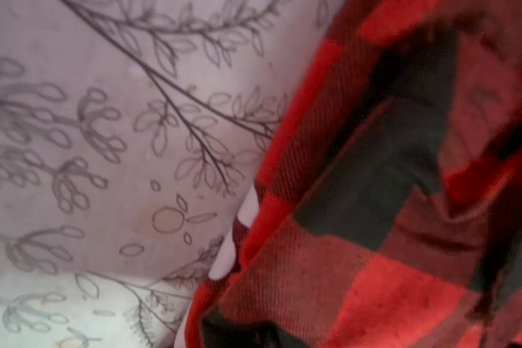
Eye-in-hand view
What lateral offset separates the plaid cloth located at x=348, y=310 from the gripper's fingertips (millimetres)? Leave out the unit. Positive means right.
30
